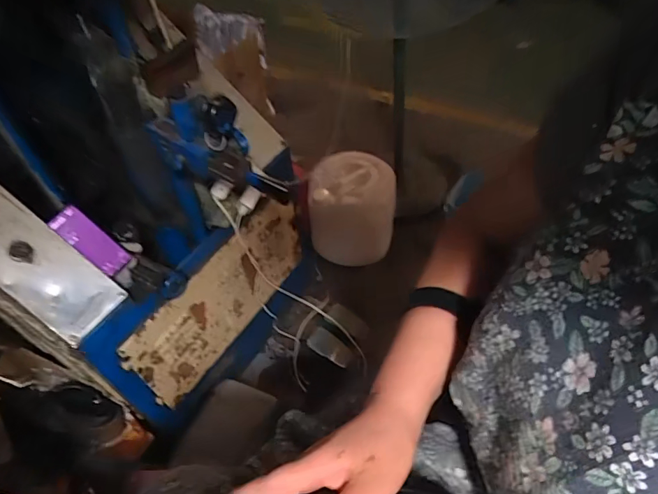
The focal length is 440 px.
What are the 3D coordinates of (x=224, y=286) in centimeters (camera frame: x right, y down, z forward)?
(-25.4, 9.6, 108.2)

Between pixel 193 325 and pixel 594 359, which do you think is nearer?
pixel 594 359

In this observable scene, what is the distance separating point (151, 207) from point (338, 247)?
2.502 feet

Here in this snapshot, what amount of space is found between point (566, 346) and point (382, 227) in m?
1.419

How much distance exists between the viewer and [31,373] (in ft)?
3.521

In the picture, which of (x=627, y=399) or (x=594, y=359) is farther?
(x=594, y=359)

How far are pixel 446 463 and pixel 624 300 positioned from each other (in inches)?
7.88

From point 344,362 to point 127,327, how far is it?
669 millimetres

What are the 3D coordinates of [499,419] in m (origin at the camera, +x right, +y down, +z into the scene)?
(0.114, 0.116, 0.291)

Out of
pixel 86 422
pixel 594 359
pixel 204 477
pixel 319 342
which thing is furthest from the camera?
pixel 319 342

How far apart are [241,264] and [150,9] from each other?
55.3 centimetres

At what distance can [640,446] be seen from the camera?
0.187 m

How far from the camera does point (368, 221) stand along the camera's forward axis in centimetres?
160.3

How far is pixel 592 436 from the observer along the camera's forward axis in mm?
209

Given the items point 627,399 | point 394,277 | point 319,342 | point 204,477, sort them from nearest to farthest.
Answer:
point 627,399 < point 204,477 < point 319,342 < point 394,277

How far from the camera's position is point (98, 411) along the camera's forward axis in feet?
2.985

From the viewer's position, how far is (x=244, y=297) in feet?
3.889

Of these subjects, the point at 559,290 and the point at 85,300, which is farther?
the point at 85,300

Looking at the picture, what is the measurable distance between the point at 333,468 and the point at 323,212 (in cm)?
119.5

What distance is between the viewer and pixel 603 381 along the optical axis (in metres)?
0.210

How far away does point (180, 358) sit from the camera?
102.4cm

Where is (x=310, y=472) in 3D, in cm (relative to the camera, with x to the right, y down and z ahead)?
(-1.3, 16.0, 30.9)

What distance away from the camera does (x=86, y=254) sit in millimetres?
881
